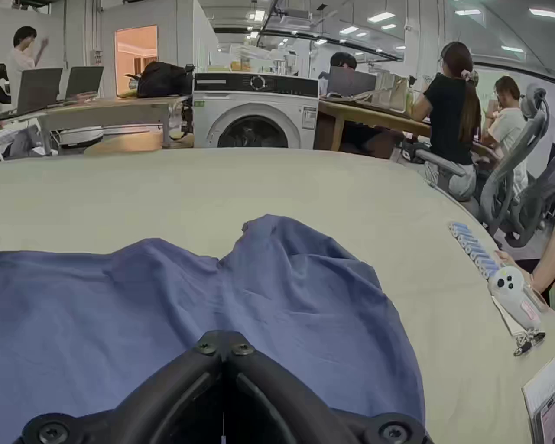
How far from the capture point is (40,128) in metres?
0.85

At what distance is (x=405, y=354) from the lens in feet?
0.62

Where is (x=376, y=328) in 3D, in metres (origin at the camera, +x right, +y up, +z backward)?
(0.099, -0.100, -0.214)

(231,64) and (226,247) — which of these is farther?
(231,64)

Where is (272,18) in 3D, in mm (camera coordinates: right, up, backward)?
(215, 6126, -5867)

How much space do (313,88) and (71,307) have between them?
1.18 m

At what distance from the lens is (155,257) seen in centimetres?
22.3

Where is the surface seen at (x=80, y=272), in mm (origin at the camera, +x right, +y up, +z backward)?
(-220, -59, -213)

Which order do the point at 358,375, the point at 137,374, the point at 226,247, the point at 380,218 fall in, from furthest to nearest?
the point at 380,218, the point at 226,247, the point at 358,375, the point at 137,374

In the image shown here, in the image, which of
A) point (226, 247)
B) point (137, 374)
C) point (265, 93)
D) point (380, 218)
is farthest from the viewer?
point (265, 93)

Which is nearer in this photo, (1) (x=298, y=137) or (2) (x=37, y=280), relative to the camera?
(2) (x=37, y=280)

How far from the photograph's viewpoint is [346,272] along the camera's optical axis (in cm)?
26.0

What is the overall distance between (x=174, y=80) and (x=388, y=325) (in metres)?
1.12

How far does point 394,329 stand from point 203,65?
23.528ft

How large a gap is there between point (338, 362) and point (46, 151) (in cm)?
164.2

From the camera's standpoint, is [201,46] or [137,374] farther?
[201,46]

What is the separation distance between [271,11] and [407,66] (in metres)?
4.16

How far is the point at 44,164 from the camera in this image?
562 mm

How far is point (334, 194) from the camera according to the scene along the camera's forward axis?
54.1 centimetres

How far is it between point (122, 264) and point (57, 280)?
0.281 feet

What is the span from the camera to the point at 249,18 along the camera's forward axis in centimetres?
578.9

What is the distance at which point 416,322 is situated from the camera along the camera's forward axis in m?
0.25

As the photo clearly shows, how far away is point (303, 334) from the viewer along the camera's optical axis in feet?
0.67
